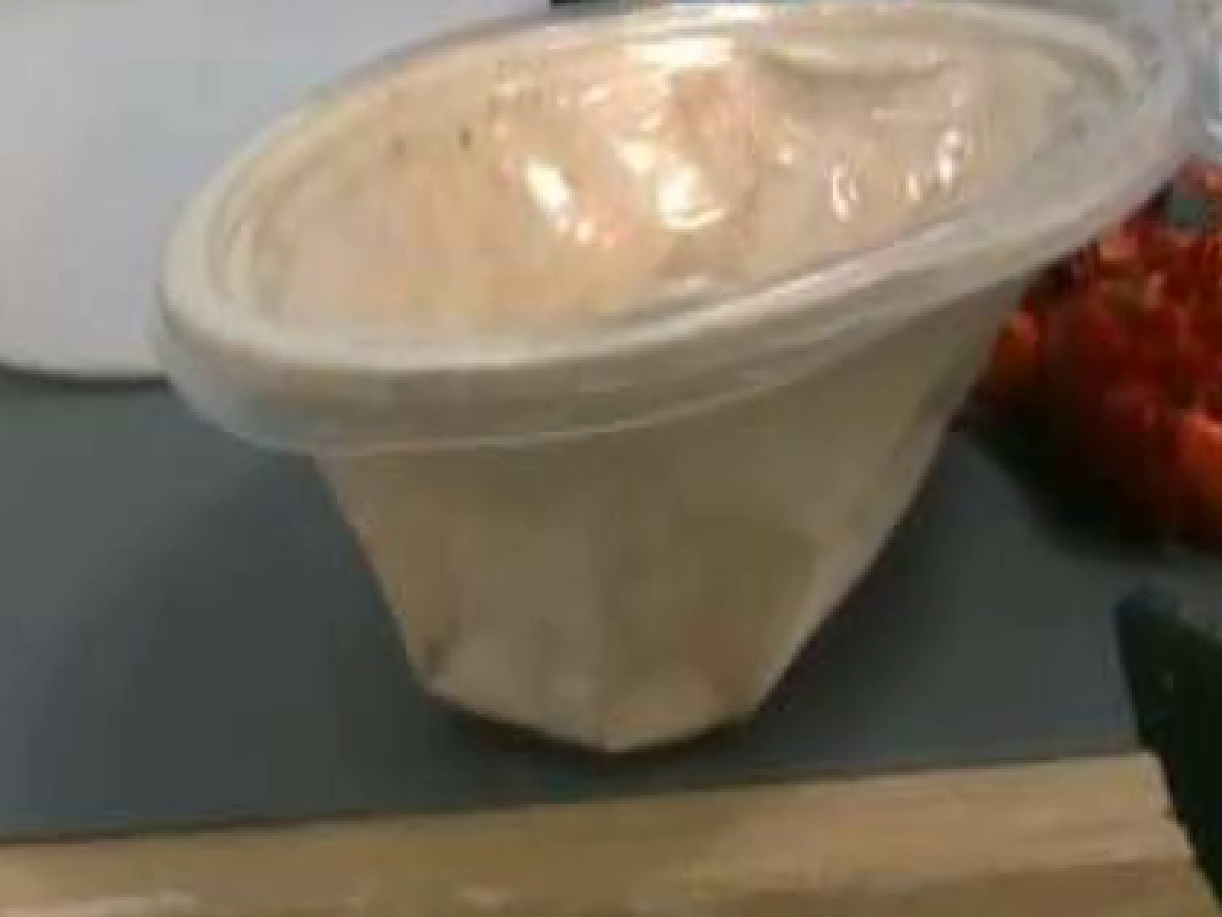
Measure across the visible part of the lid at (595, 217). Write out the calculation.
Physical span ≈ 15.1 cm
Edges: (162, 304), (1198, 97)
Span in the image = √((1198 − 162)² + (304 − 97)²) = 1056 px
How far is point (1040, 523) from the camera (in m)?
0.264
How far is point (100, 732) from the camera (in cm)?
24.3
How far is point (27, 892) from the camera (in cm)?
21.1
